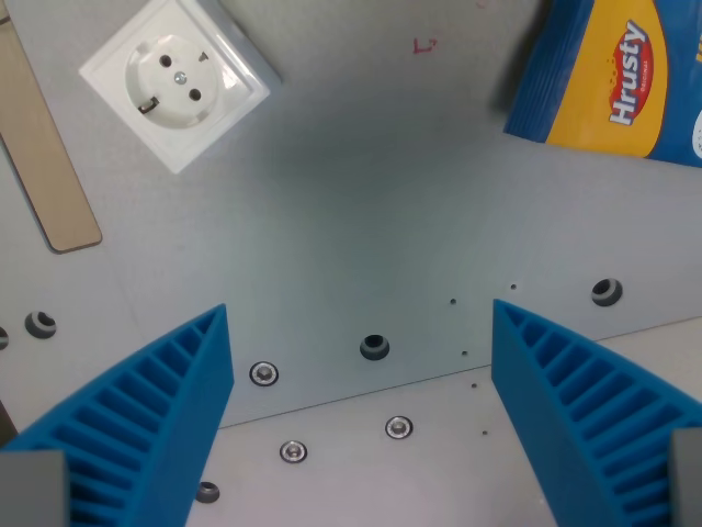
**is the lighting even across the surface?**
no, there's a darker shadowy patch

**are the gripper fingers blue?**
yes, they're blue

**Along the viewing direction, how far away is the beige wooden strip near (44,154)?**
35.7 cm

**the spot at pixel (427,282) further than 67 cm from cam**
no

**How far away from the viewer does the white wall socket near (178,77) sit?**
30.5 cm

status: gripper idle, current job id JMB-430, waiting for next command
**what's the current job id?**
the current job id is JMB-430.

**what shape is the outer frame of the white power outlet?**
its outer frame is square.

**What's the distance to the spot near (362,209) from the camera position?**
37.6 cm

